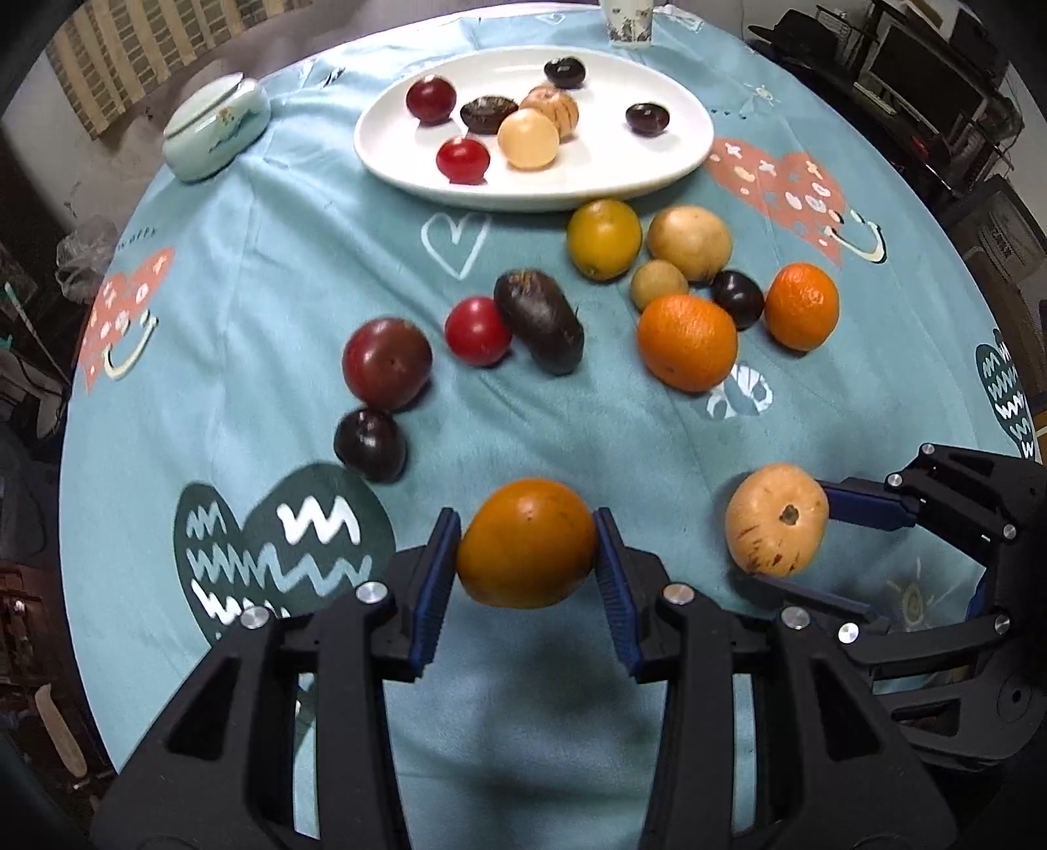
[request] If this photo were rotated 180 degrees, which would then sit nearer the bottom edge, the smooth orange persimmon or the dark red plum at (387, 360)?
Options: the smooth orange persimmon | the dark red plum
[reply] the dark red plum
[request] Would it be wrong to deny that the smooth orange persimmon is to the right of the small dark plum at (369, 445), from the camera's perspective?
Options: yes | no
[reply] yes
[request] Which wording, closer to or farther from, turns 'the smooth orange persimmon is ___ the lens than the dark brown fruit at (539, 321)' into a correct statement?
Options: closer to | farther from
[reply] closer to
